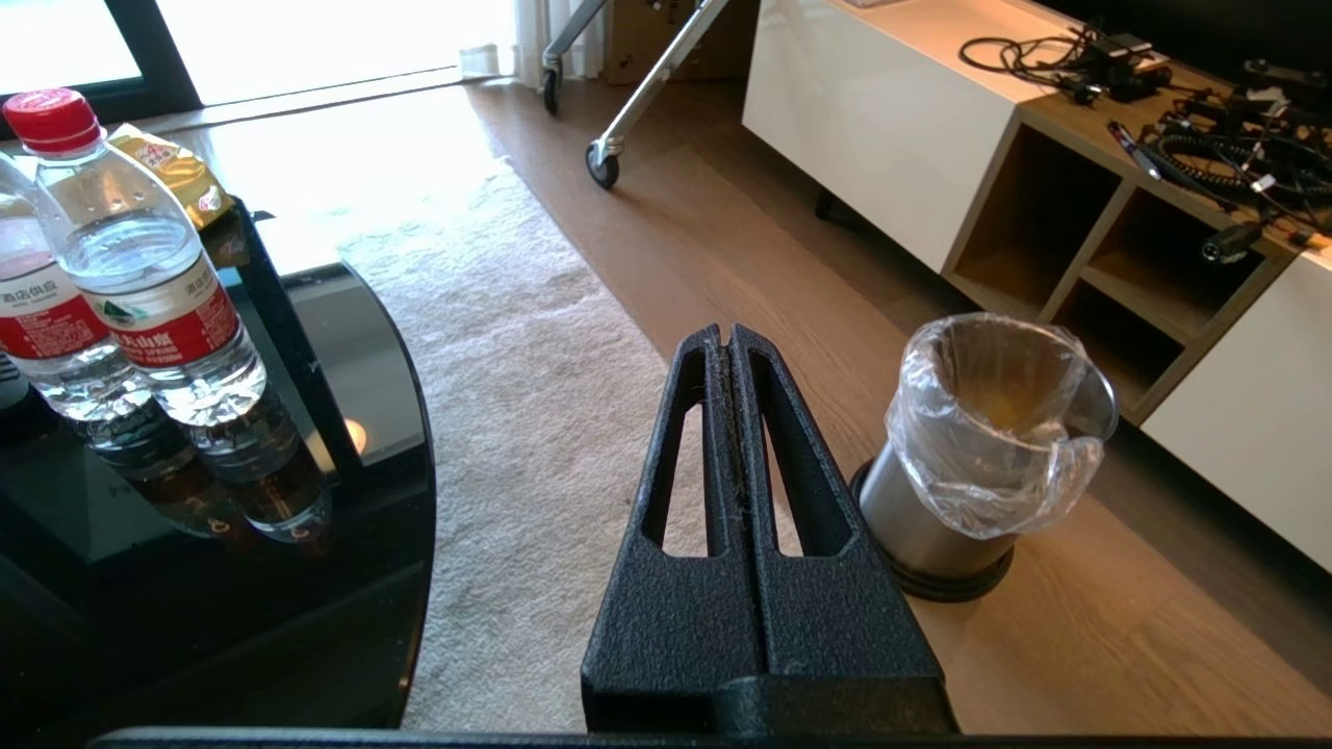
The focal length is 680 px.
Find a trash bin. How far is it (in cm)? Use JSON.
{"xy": [973, 445], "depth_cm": 67.1}
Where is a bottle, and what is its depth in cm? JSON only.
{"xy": [131, 256], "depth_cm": 35.7}
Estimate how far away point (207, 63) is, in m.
1.643
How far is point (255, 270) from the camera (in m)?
0.554
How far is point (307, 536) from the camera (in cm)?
40.0
